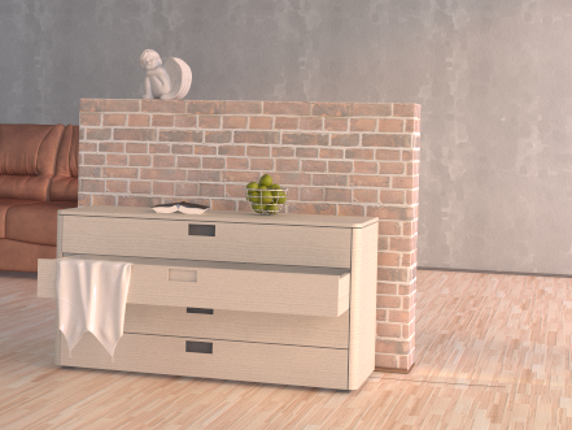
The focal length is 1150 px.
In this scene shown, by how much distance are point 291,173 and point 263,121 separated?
237mm

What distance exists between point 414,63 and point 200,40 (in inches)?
62.8

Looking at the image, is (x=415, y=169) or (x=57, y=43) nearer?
(x=415, y=169)

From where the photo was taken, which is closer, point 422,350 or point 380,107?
point 380,107

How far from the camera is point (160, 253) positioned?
429cm

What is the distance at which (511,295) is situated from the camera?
22.8 ft

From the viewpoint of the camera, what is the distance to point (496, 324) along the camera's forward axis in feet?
19.2

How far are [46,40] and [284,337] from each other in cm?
524

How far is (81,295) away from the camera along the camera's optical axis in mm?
4120

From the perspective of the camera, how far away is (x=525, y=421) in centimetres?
385

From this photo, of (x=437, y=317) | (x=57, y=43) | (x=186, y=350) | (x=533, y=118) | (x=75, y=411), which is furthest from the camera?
(x=57, y=43)

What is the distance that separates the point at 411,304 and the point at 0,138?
4140 mm

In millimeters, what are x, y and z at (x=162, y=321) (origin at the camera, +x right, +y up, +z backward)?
(-461, -396, -4301)

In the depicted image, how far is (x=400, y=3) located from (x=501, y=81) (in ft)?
2.94

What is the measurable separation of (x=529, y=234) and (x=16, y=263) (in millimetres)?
3477

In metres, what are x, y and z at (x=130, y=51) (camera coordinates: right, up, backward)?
(-1.18, 1.24, -8.61)

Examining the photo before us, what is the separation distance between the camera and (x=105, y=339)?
4133 millimetres

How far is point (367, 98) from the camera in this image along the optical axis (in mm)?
8210

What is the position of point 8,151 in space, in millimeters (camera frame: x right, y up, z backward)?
(-1894, 433, -7761)

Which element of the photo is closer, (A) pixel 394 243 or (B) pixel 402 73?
(A) pixel 394 243

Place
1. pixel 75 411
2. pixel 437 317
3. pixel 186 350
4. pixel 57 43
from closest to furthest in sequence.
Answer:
pixel 75 411, pixel 186 350, pixel 437 317, pixel 57 43

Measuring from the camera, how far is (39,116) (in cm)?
882

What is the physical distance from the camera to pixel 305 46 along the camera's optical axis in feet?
27.2
